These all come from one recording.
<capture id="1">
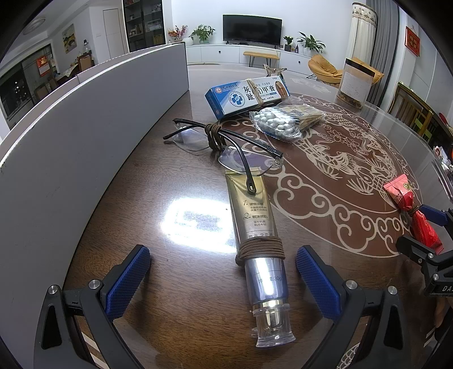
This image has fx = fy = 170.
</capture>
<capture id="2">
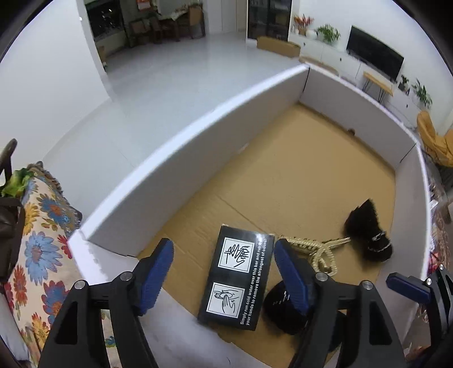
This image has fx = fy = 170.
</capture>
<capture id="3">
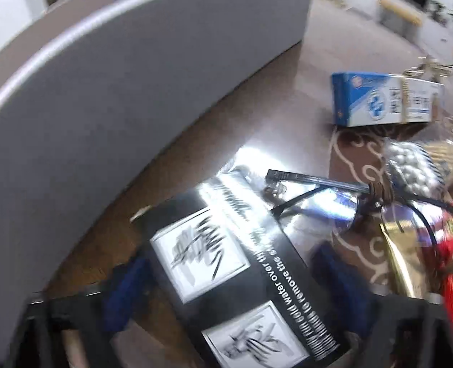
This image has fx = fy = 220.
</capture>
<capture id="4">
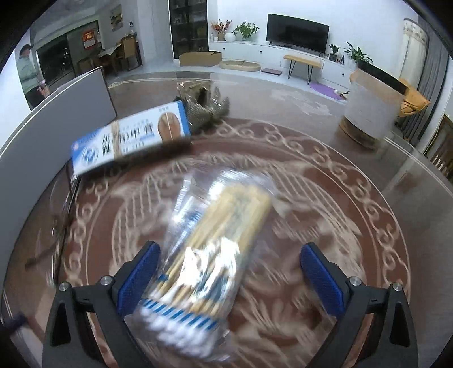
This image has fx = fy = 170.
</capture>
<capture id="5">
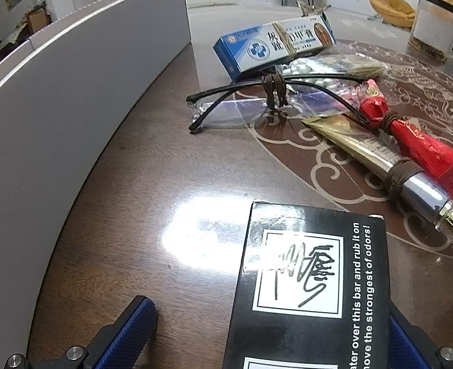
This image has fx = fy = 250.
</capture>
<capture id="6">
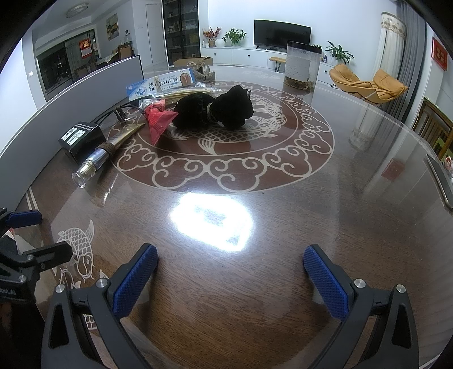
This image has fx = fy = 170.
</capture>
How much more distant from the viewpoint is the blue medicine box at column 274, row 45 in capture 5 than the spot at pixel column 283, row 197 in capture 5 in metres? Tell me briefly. 0.075 m, approximately.
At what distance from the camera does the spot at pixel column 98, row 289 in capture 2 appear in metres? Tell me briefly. Around 0.063 m.
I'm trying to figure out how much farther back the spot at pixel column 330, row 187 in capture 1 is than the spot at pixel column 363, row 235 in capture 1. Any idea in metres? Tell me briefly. Something like 0.031 m.
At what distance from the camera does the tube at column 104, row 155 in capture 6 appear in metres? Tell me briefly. I'd say 0.163 m.
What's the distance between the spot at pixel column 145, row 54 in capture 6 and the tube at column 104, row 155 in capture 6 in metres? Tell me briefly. My estimate is 4.462 m.
